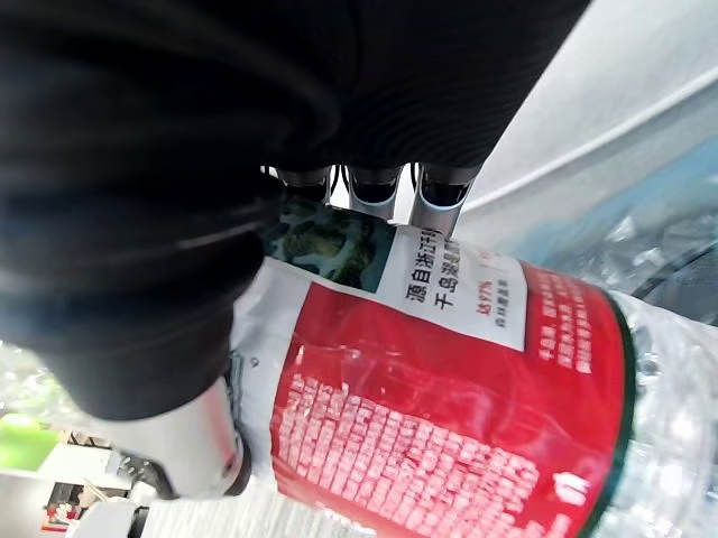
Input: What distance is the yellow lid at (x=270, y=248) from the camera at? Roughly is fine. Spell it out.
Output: Not in this picture
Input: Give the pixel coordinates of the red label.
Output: (x=450, y=426)
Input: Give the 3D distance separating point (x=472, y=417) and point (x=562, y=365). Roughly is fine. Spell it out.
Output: Three centimetres
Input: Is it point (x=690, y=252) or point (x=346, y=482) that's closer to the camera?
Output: Point (x=346, y=482)
